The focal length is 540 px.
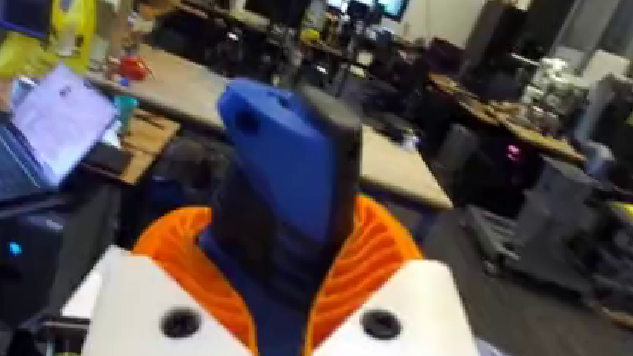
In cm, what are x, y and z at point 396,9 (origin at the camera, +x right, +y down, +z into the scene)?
(97.9, -210.0, 683.1)

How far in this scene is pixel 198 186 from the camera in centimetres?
295.0

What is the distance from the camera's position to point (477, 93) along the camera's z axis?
610.4 cm

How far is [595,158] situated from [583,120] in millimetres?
789

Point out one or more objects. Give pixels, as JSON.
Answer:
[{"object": "screwdriver", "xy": [288, 167]}]

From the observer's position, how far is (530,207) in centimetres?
392.1

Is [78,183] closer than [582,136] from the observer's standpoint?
Yes

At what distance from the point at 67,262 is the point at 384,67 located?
19.388ft

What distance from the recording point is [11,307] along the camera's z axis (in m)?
1.484

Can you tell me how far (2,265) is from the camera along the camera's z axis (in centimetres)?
137.9

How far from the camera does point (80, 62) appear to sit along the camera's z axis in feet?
6.448

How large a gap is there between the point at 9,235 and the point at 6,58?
721 mm

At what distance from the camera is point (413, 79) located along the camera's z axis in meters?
6.131

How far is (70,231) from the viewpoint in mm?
1528

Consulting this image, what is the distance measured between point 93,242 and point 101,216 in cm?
9.4

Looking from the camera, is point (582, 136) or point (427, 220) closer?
point (427, 220)

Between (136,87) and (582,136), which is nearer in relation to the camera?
(136,87)

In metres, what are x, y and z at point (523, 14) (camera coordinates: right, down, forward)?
(2.358, -1.890, 6.447)
